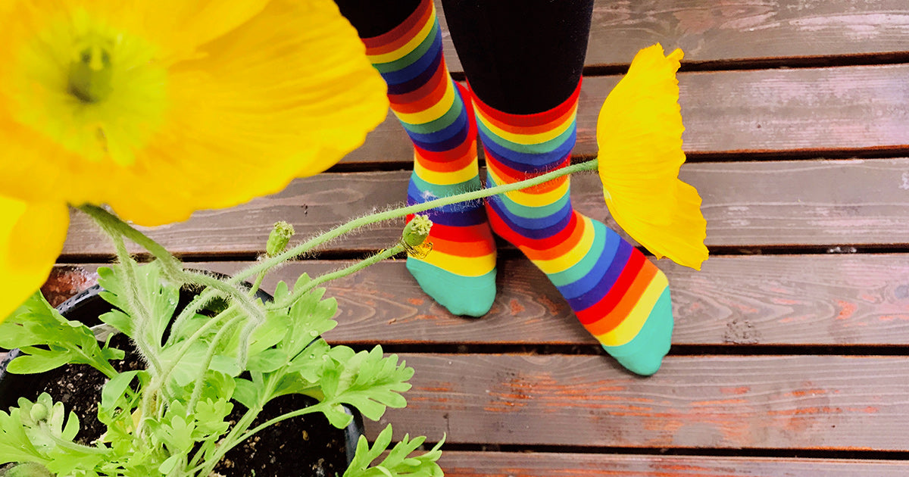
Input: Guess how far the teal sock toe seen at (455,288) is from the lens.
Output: 73.9 centimetres
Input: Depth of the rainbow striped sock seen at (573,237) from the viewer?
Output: 69.2 centimetres
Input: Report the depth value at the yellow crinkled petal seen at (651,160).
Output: 36.1 centimetres
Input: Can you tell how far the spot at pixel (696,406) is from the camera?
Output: 72.2 centimetres
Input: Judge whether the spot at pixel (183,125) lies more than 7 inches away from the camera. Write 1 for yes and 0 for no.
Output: 1
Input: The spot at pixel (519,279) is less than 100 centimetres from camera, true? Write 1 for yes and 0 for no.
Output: 1
